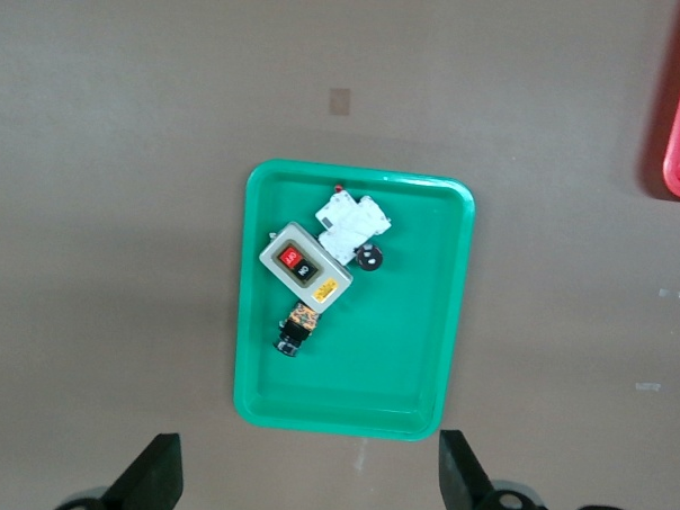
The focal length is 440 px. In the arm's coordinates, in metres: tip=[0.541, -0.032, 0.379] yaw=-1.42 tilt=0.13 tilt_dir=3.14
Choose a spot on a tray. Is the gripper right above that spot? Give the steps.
Tray: at (367, 376)
Going straight down, the gripper lands at: (337, 266)
Offset right in the picture ≈ 0.036 m
Offset up in the picture ≈ -0.157 m
Picture right, in the arm's axes = (cos(yaw), sin(yaw)) = (cos(-1.42), sin(-1.42)) = (0.150, -0.989)
Picture up, in the arm's axes = (-sin(yaw), cos(yaw)) = (0.989, 0.150)
Move = offset right × picture right + offset up × picture up = 0.036 × (0.150, -0.989) + (-0.157) × (0.989, 0.150) = (-0.150, -0.059) m
Target = tip + move = (0.541, -0.032) + (-0.150, -0.059) = (0.391, -0.091) m
Length of the move = √((-0.150)² + (-0.059)²) = 0.161 m
Lined up (within 0.02 m)? 0.161 ≥ 0.02, so no
